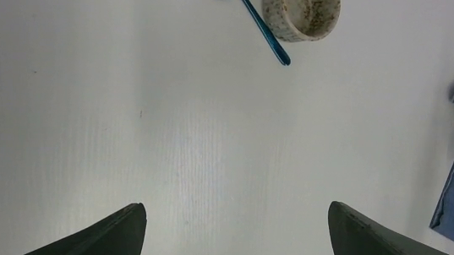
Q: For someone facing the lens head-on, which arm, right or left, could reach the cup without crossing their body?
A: left
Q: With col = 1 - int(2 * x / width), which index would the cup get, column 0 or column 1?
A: column 0
